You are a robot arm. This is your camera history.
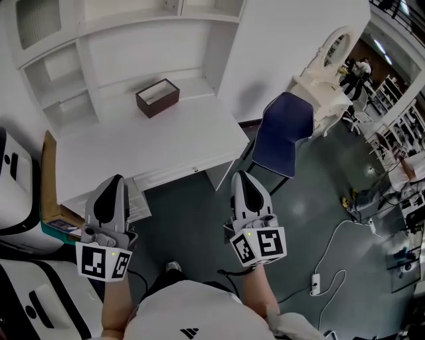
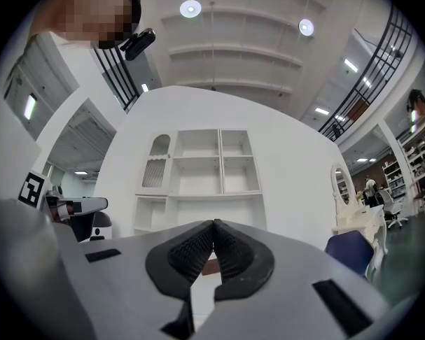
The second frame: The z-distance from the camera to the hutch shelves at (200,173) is 3.4 feet.
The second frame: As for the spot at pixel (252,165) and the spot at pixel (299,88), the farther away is the spot at pixel (299,88).
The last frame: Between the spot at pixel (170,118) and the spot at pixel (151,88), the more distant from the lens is the spot at pixel (151,88).
